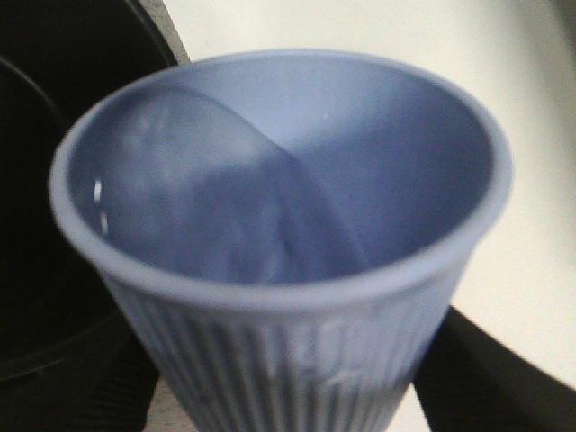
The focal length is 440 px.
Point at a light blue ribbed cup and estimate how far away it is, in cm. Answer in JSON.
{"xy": [289, 333], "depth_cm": 5.9}
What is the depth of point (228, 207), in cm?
12.6
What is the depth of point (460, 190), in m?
0.09
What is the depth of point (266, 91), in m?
0.12
